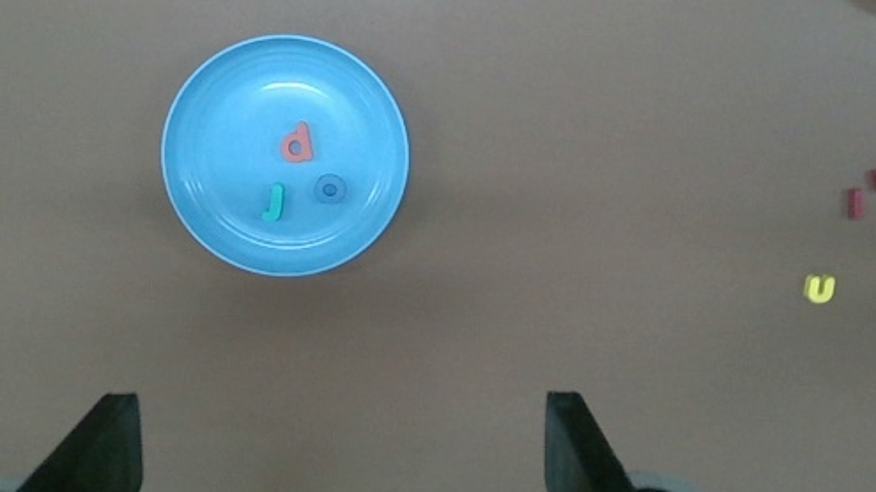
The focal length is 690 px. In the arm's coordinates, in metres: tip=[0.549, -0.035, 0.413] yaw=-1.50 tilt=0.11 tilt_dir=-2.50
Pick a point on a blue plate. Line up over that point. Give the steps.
Blue plate: at (285, 147)
Going straight down, the gripper lands at: (346, 134)
Error right in the image ≈ -0.051 m
Error up in the image ≈ -0.008 m
Image right, in the arm's axes = (cos(yaw), sin(yaw)) = (cos(-1.50), sin(-1.50)) = (0.071, -0.997)
Image up, in the arm's axes = (-sin(yaw), cos(yaw)) = (0.997, 0.071)
Move = error right × image right + error up × image up = -0.051 × (0.071, -0.997) + (-0.008) × (0.997, 0.071) = (-0.012, 0.050) m
Goal = tip + move = (0.549, -0.035) + (-0.012, 0.050) = (0.537, 0.015) m
Distance to move = √((-0.012)² + 0.050²) = 0.051 m
Already lined up (within 0.02 m)? 0.051 ≥ 0.02, so no
